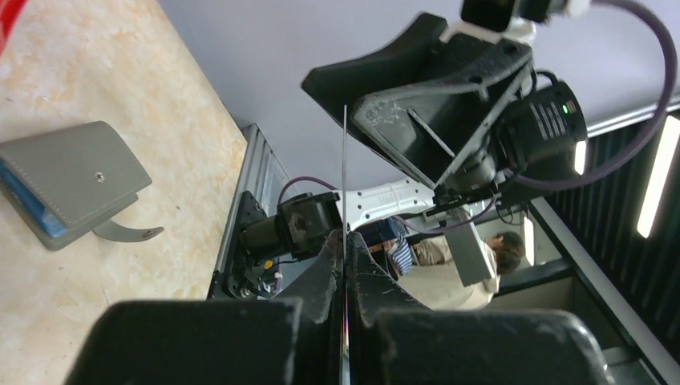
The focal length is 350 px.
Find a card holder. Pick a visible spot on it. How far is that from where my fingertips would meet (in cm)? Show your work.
Where the fingertips would meet: pixel (345, 237), depth ~ 14.9 cm
Card holder: pixel (74, 176), depth ~ 26.1 cm
Forward = object depth - fingertip depth = 26.1 - 14.9 = 11.2 cm
Right of the fingertips ~ -20.7 cm
Down from the fingertips ~ -3.1 cm
Straight-line distance = sqrt(forward**2 + right**2 + down**2) = sqrt(11.2**2 + (-20.7)**2 + (-3.1)**2) = 23.7 cm
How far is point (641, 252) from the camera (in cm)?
293.6
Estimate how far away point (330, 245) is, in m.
0.12
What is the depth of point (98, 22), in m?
0.38
